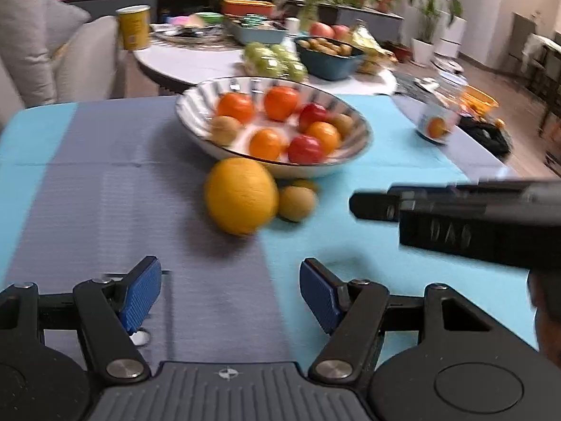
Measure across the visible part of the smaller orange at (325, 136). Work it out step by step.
Real size ≈ 3.1 cm
Edges: (313, 123), (336, 148)
Size in the image = √((336 − 313)² + (148 − 123)²) = 34 px
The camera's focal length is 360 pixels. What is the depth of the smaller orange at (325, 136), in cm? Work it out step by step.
Distance = focal length × real size / size in the image = 360 × 3.1 / 34 = 32.8 cm
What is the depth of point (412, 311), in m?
0.084
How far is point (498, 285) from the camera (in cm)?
21.1
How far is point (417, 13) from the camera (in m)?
2.733
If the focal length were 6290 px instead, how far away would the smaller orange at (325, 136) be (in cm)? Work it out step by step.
Distance = focal length × real size / size in the image = 6290 × 3.1 / 34 = 573.5 cm
